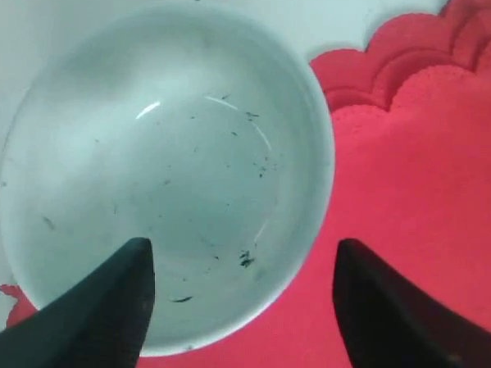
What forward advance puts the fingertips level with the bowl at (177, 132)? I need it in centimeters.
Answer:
Around 8.7 cm to go.
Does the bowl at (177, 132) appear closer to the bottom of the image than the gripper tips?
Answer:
No.
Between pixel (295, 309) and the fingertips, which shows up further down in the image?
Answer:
In the image, pixel (295, 309) appears further down.
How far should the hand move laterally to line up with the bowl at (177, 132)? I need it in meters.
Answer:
For the bowl at (177, 132): 0.032 m to the left.
